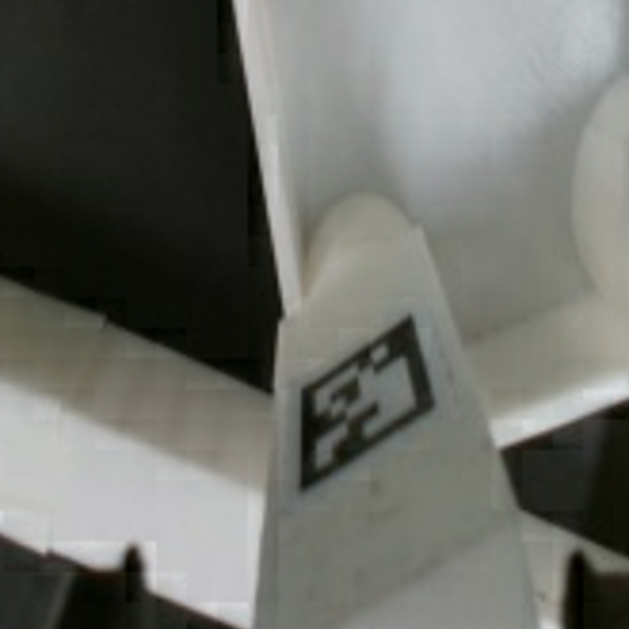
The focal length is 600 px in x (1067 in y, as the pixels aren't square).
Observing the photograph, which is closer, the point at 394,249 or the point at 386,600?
the point at 386,600

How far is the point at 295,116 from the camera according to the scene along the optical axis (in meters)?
0.145

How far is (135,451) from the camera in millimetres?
129

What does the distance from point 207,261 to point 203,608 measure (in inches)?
1.89

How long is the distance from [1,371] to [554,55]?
13.1cm

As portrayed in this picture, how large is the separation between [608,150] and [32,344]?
133 mm

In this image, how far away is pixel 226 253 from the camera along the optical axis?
15.3cm

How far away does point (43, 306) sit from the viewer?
0.495 feet

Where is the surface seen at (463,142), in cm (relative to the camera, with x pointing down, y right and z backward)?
(-2.4, 3.6, -14.7)

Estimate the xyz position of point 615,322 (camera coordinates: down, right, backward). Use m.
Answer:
(0.001, 0.068, -0.137)

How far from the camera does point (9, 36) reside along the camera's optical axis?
0.467 feet

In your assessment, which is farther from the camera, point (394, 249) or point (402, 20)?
point (402, 20)

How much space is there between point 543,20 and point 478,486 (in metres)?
0.095

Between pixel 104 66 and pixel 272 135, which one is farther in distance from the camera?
pixel 104 66

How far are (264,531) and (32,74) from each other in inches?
3.94

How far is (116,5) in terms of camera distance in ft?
0.463

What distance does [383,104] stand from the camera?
14.5 centimetres

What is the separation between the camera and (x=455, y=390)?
82 mm

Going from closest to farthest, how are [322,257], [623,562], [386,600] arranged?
[386,600] < [322,257] < [623,562]

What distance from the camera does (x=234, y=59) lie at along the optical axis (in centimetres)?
14.4

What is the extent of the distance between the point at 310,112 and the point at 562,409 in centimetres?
6.9

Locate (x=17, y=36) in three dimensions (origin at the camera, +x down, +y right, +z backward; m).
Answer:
(-0.037, -0.070, -0.142)

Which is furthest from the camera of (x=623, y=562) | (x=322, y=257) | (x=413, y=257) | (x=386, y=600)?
(x=623, y=562)
